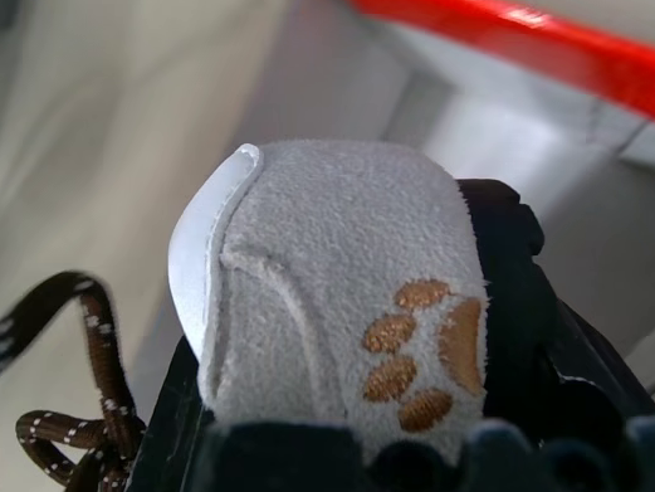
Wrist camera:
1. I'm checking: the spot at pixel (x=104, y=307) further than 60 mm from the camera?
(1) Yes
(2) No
1
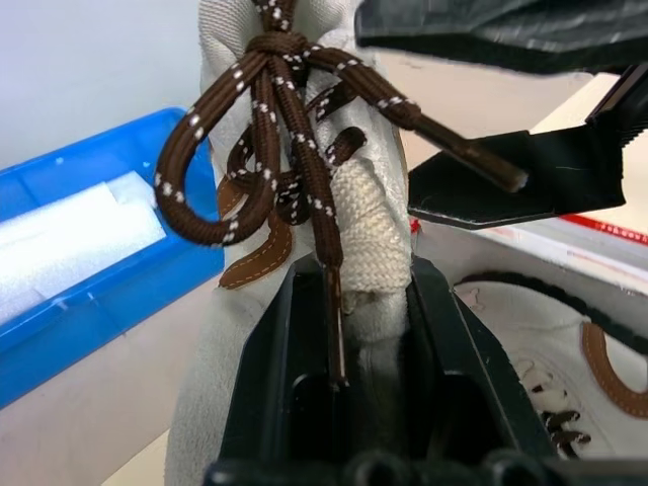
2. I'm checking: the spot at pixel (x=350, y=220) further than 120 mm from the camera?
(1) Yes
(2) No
2
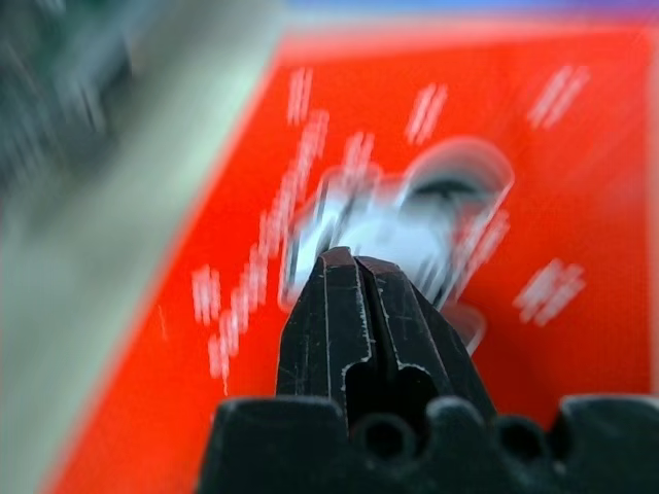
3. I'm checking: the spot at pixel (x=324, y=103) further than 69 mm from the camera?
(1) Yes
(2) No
1
